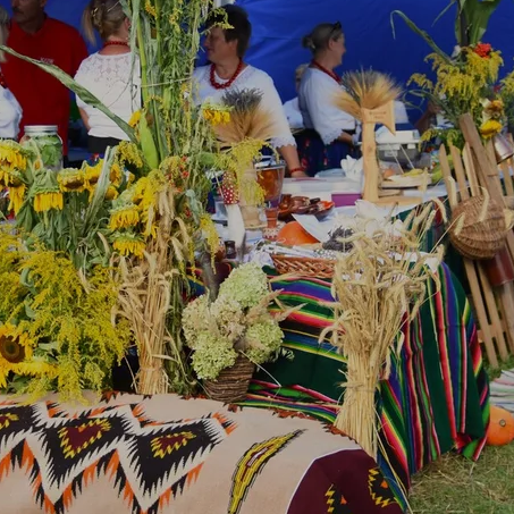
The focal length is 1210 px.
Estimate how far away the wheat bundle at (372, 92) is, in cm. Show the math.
Endpoints: (335, 94), (400, 94)
True size ≈ 26.7 cm
Size in pixels = 400 - 335 = 65 px
Distance from the camera = focal length · true size / size in pixels = 1210 · 26.7 / 65 = 497.0 cm
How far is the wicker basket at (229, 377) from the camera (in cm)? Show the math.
Endpoints: (209, 398), (255, 364)
True size ≈ 16.0 cm
Size in pixels = √((255 - 209)² + (398 - 364)²) = 57 px
Distance from the camera = focal length · true size / size in pixels = 1210 · 16.0 / 57 = 339.6 cm
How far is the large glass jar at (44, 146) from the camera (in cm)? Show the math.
Endpoints: (45, 125), (46, 167)
True size ≈ 12.5 cm
Size in pixels = √((46 - 45)² + (167 - 125)²) = 42 px
Distance from the camera = focal length · true size / size in pixels = 1210 · 12.5 / 42 = 360.1 cm
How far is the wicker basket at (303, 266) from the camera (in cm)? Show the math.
Endpoints: (272, 261), (334, 269)
True size ≈ 19.2 cm
Size in pixels = √((334 - 272)² + (269 - 261)²) = 63 px
Distance from the camera = focal length · true size / size in pixels = 1210 · 19.2 / 63 = 368.8 cm
